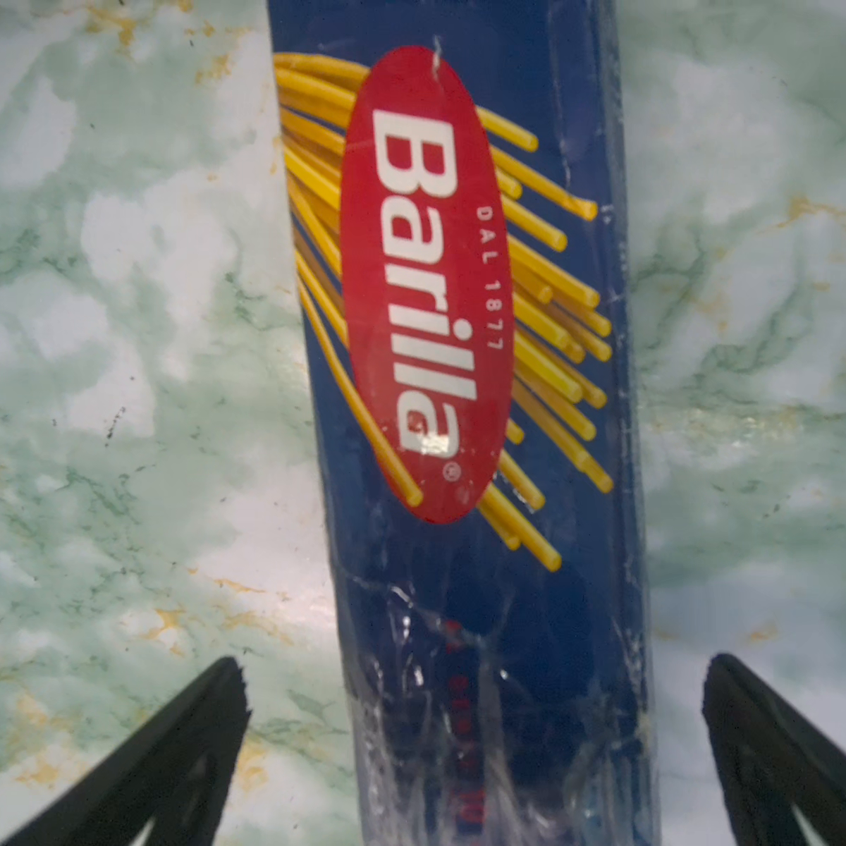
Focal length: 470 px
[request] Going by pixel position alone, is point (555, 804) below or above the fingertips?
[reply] below
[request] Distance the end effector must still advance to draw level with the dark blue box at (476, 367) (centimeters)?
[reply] 2.1 centimeters
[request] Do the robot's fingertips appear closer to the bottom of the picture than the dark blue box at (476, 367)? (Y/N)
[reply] Y
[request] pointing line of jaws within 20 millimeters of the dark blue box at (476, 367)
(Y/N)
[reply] N
